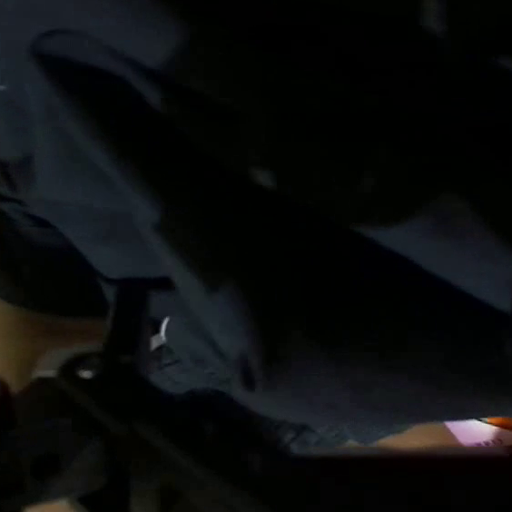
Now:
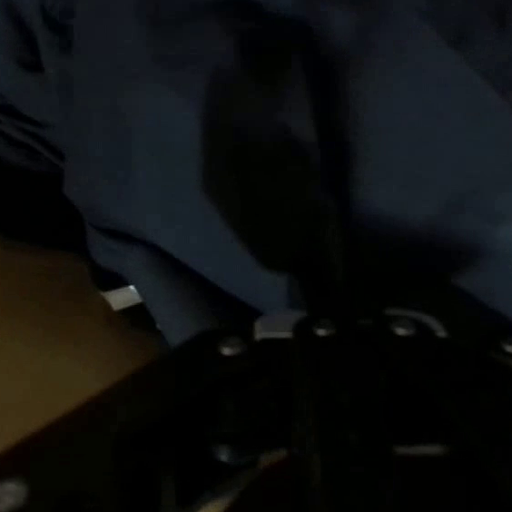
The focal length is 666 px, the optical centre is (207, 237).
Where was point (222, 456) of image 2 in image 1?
on the gripper
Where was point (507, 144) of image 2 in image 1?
moved
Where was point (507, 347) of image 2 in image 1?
on the gripper
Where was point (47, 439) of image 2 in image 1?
on the gripper
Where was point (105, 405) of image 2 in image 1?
on the gripper
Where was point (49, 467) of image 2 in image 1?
on the gripper
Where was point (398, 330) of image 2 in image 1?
on the gripper
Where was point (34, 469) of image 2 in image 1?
on the gripper
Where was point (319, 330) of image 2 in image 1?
on the gripper
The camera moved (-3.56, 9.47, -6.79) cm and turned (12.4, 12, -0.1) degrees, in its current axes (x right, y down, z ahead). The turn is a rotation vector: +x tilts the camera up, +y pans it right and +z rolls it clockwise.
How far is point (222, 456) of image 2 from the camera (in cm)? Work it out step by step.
In image 1: it moves with the camera, so can't triangulate
Estimated depth ≈ 12.3 cm
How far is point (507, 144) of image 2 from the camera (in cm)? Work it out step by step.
In image 1: it moved, so can't triangulate
Estimated depth ≈ 16.1 cm
